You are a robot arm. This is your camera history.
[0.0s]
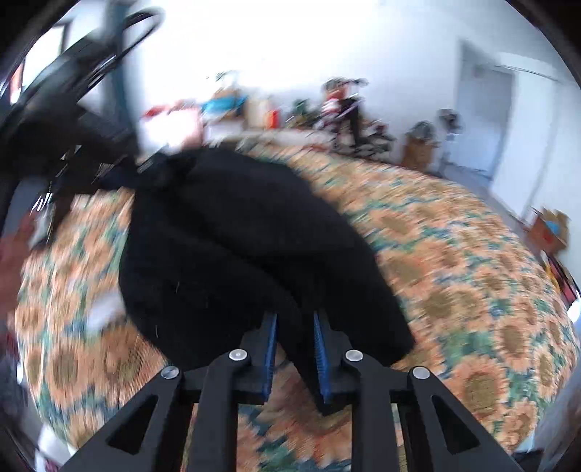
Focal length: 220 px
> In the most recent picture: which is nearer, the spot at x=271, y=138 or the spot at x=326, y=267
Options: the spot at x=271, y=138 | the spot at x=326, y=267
the spot at x=326, y=267
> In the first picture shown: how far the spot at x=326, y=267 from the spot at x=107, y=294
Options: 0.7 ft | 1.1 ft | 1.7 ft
0.7 ft
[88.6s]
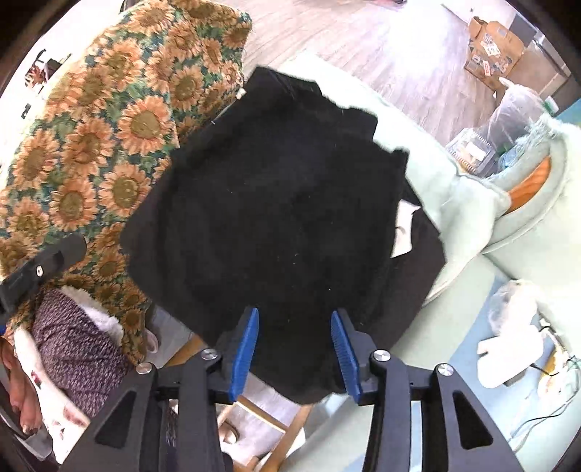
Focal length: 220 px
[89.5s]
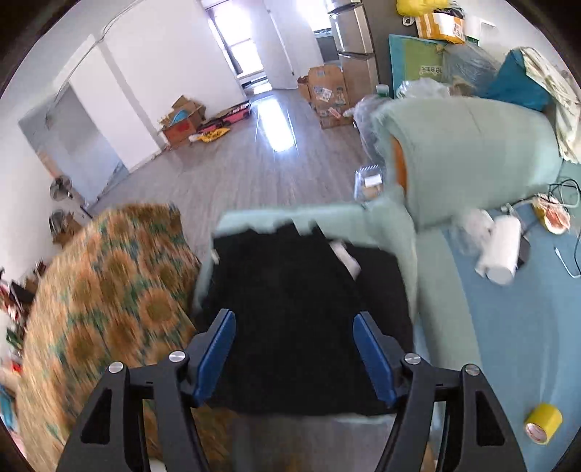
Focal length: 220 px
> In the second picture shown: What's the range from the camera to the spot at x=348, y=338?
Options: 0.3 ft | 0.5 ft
0.3 ft
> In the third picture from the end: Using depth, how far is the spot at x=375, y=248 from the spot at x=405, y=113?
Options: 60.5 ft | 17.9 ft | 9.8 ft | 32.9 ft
9.8 ft
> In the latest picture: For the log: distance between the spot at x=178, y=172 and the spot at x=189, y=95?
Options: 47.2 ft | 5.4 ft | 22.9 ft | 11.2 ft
5.4 ft
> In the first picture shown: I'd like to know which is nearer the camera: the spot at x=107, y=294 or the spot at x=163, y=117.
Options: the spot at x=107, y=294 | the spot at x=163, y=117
the spot at x=107, y=294
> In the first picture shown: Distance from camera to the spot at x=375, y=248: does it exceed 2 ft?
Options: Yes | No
No
